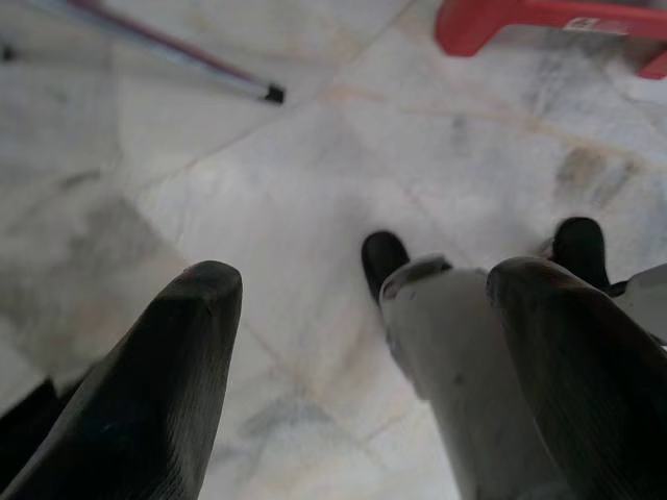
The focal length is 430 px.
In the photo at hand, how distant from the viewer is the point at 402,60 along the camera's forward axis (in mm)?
603

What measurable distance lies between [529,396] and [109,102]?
2.218ft

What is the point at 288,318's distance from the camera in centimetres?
62.5

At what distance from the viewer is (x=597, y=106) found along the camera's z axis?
1.993 feet

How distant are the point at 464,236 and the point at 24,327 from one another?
2.233ft

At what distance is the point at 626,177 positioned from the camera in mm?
617

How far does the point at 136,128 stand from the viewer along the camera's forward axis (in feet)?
1.970

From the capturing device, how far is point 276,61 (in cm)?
60.0

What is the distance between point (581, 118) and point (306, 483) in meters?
0.688

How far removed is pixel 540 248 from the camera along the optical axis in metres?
0.629

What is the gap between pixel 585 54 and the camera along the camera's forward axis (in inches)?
23.63

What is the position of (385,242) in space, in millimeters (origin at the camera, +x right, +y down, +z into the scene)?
(65, -11, 609)

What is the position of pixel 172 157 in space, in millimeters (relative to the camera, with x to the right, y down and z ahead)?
(-242, -133, 605)

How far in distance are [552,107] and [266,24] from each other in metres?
0.430

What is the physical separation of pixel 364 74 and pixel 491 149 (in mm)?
215

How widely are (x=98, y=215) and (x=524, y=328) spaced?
2.172 feet

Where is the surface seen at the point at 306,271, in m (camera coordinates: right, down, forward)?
(-0.049, 0.032, 0.622)

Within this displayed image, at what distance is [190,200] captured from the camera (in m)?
0.611
